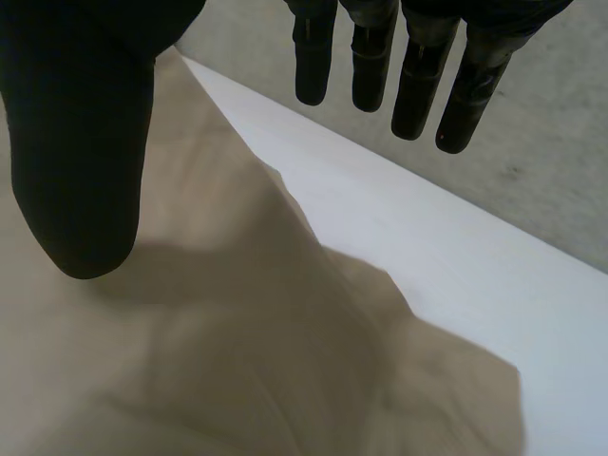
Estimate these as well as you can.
Point column 249, row 127 is further than point column 472, row 295 by how much in inches? A rough figure will do. Format: JSON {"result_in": 8}
Point column 499, row 91 — depth in inches? A rough figure will do. Format: JSON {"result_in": 22}
I want to know how far point column 175, row 101 is from the camera. In inches, please. A rough figure will do. Format: JSON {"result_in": 23}
